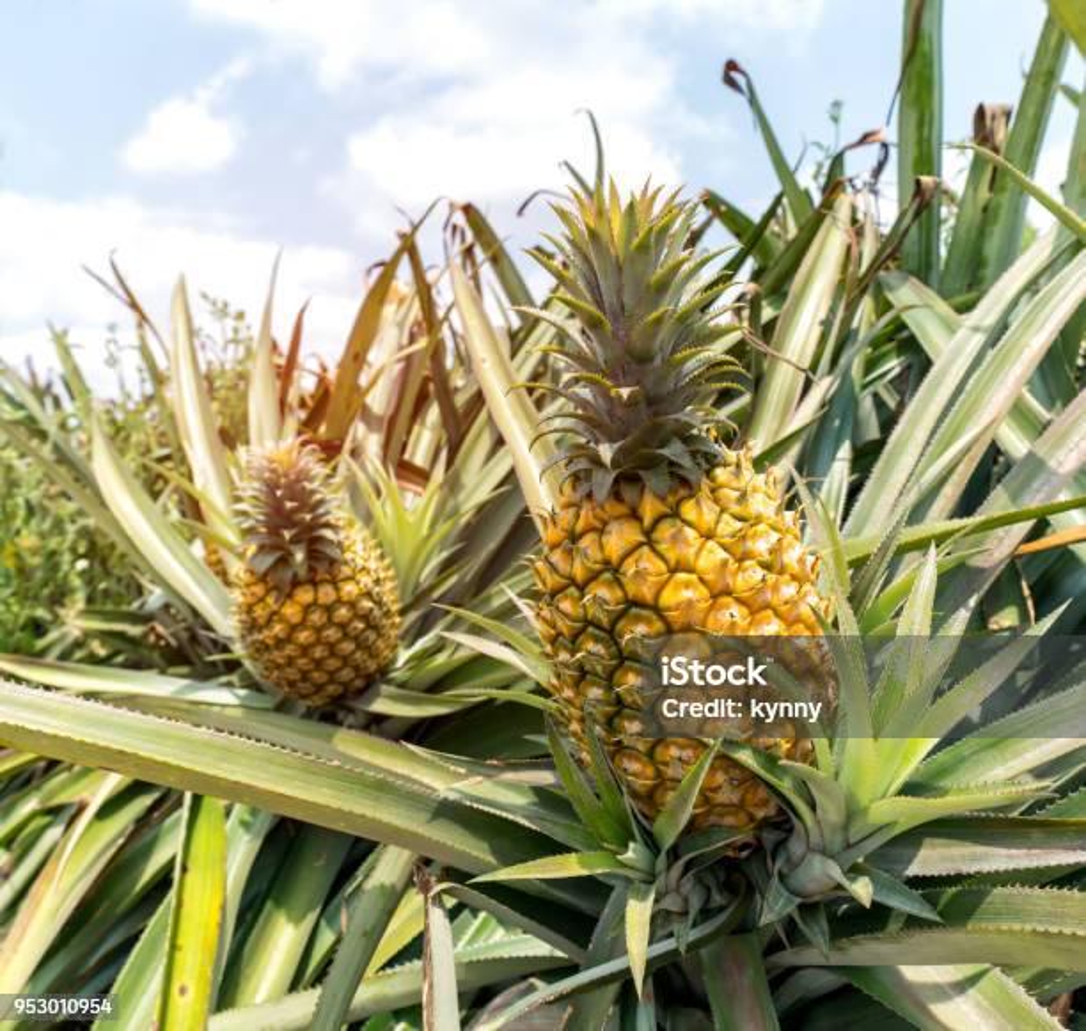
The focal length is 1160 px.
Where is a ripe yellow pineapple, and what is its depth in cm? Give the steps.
Position in the image: (655, 501)
Edge pixels: (613, 187), (692, 826)
Size in pixels = sqrt((692 - 613)**2 + (826 - 187)**2) = 644 px
Physical size ~ 27.7 cm
Distance = focal length * physical size / size in pixels = 1160 * 27.7 / 644 = 49.9 cm
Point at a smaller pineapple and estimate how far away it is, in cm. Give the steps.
Position in the image: (309, 582)
Edge pixels: (275, 446), (339, 696)
Size in pixels = sqrt((339 - 275)**2 + (696 - 446)**2) = 258 px
Physical size ~ 17.8 cm
Distance = focal length * physical size / size in pixels = 1160 * 17.8 / 258 = 80.0 cm
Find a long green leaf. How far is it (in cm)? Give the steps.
Position in the image: (199, 421)
Edge pixels: (178, 281), (226, 540)
Size in pixels = sqrt((226 - 178)**2 + (540 - 281)**2) = 263 px
Physical size ~ 25.1 cm
Distance = focal length * physical size / size in pixels = 1160 * 25.1 / 263 = 110.7 cm
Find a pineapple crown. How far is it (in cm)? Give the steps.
Position in the image: (636, 341)
Edge pixels: (611, 185), (653, 490)
Size in pixels = sqrt((653 - 611)**2 + (490 - 185)**2) = 308 px
Physical size ~ 13.3 cm
Distance = focal length * physical size / size in pixels = 1160 * 13.3 / 308 = 50.1 cm
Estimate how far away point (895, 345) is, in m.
0.95
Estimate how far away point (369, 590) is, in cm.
81.5
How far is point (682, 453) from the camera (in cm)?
48.4
